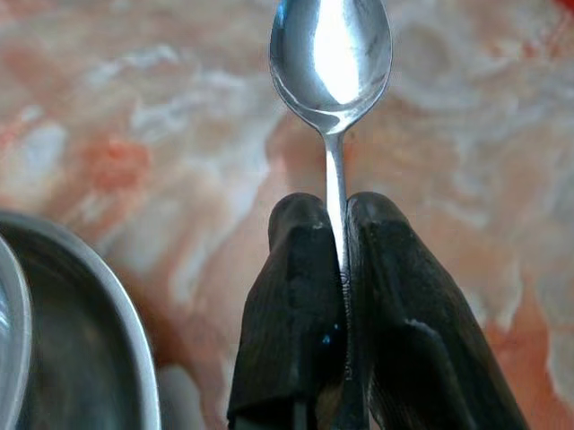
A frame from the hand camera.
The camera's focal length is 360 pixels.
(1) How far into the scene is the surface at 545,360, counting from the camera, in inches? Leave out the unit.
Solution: 5.5
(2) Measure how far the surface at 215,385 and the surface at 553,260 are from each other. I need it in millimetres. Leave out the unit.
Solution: 158
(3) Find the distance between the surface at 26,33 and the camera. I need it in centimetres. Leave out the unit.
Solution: 28.1
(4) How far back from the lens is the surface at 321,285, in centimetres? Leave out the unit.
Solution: 6.3
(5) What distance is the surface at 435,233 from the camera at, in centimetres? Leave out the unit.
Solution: 17.2
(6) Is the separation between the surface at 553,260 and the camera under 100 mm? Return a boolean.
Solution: false
